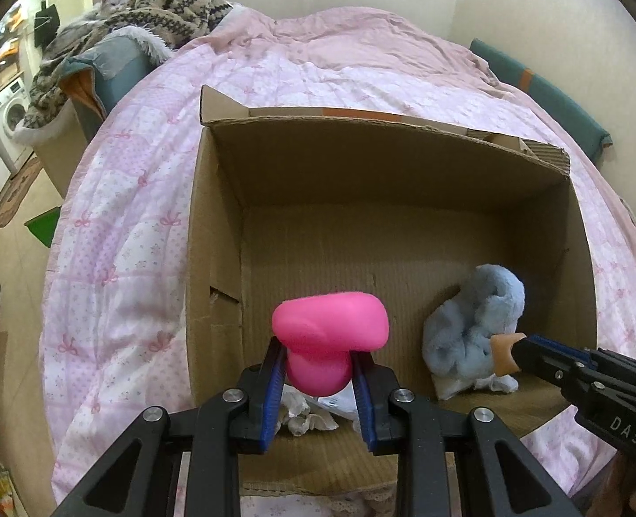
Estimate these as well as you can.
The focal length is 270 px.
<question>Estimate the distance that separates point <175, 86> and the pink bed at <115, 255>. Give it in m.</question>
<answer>0.319</answer>
